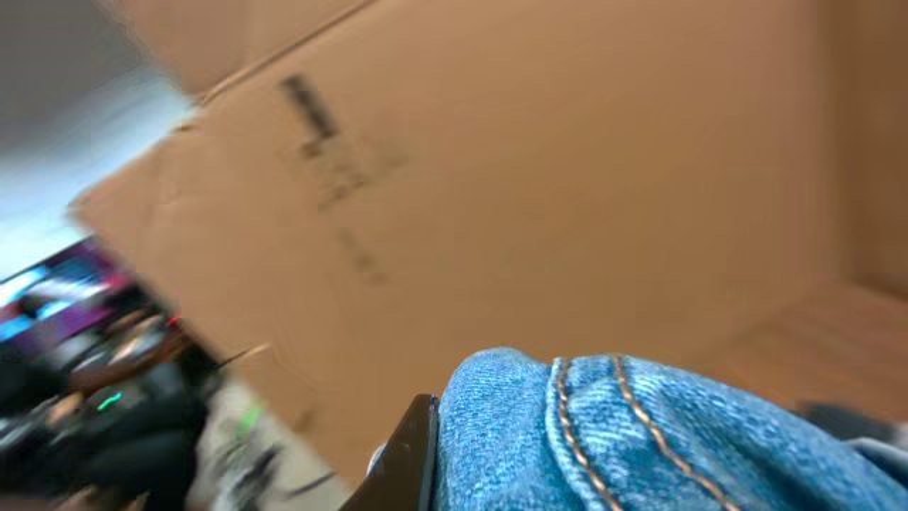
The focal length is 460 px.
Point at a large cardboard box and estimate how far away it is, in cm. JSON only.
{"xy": [505, 172], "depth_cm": 50.6}
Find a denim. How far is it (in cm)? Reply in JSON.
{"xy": [497, 462], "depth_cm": 6.6}
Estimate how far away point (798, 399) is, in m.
0.570
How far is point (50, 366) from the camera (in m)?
1.461
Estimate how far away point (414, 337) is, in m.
0.554
